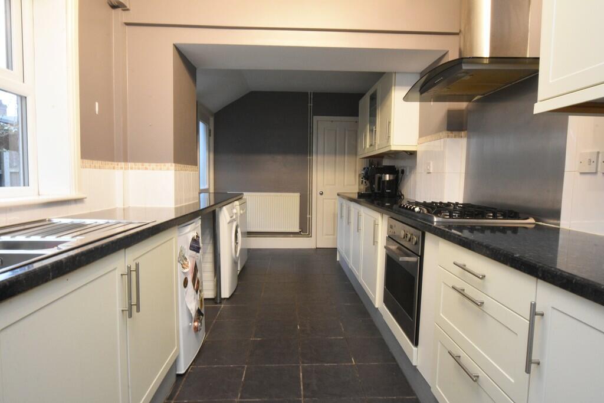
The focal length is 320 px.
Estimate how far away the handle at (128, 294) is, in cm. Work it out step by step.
Opposite edges: (127, 265), (128, 318)
Actual size ~ 19.3 cm
Size in pixels = sqrt((128 - 127)**2 + (318 - 265)**2) = 53 px
Depth = focal length * actual size / size in pixels = 320 * 19.3 / 53 = 116.5 cm
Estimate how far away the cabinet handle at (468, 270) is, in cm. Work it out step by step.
Opposite edges: (453, 262), (485, 278)
Actual size ~ 12.1 cm
Size in pixels = sqrt((485 - 453)**2 + (278 - 262)**2) = 36 px
Depth = focal length * actual size / size in pixels = 320 * 12.1 / 36 = 107.6 cm
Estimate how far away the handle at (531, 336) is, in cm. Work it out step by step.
Opposite edges: (535, 301), (529, 373)
Actual size ~ 19.4 cm
Size in pixels = sqrt((535 - 529)**2 + (373 - 301)**2) = 72 px
Depth = focal length * actual size / size in pixels = 320 * 19.4 / 72 = 86.2 cm
